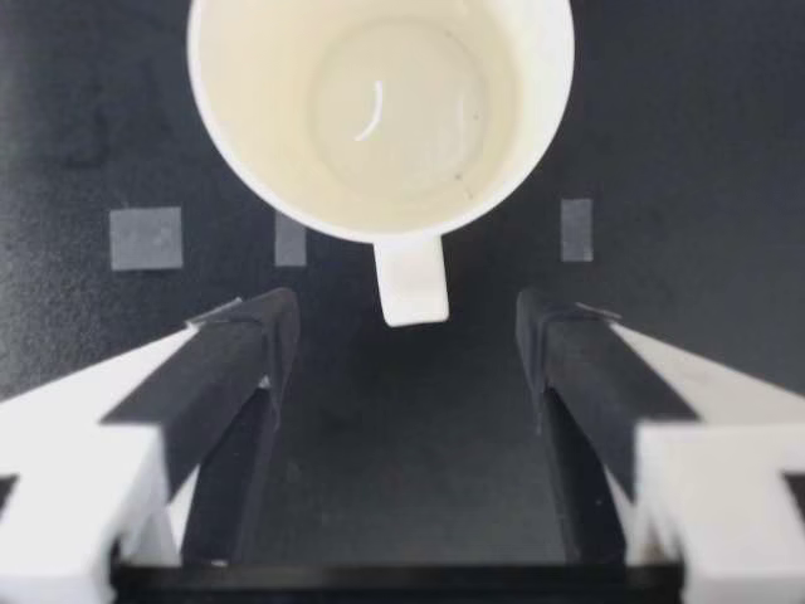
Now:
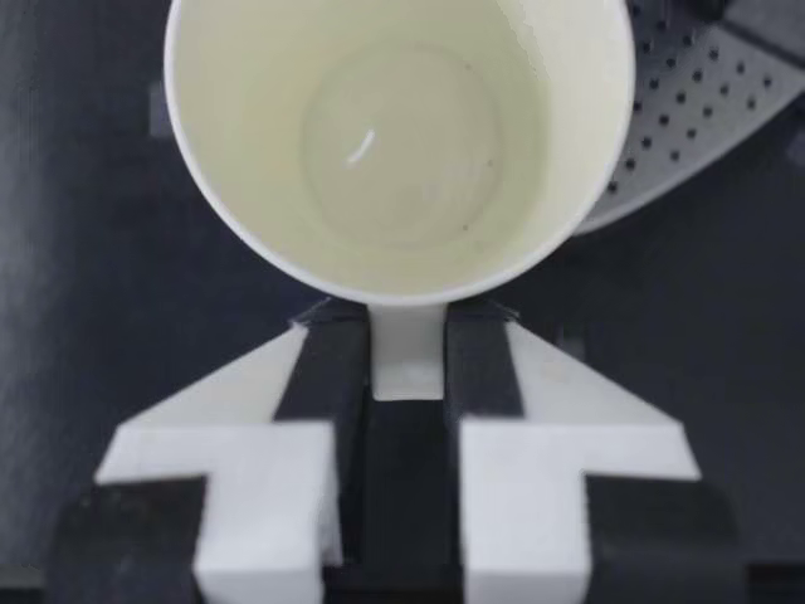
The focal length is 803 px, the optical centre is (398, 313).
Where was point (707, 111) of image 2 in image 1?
out of view
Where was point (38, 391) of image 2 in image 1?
out of view
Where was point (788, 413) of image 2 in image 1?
out of view
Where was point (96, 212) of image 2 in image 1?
out of view
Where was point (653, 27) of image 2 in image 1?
out of view
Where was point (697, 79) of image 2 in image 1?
out of view
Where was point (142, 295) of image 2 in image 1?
out of view
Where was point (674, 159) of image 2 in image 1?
out of view
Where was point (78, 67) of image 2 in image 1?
out of view
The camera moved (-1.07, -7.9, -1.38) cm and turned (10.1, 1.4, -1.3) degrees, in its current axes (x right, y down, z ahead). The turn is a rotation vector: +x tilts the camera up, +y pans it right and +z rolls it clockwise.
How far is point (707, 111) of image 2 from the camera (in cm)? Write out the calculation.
Match in image 1: out of view, so can't triangulate
Depth by eye ~ 24.6 cm
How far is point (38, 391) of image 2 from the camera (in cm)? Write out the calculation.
Match in image 1: out of view, so can't triangulate
Depth by eye ~ 27.2 cm
